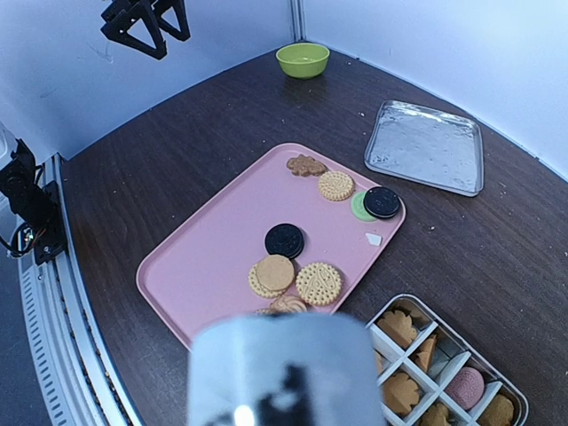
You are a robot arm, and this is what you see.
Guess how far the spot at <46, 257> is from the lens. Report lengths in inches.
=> 15 in.
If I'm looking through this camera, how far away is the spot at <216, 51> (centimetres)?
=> 67 cm.
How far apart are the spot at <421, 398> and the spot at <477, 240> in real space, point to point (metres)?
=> 0.22 m.
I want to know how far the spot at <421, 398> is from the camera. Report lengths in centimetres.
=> 22 cm.
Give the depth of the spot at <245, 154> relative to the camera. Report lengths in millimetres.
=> 470 mm.
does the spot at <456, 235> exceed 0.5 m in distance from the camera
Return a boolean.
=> False
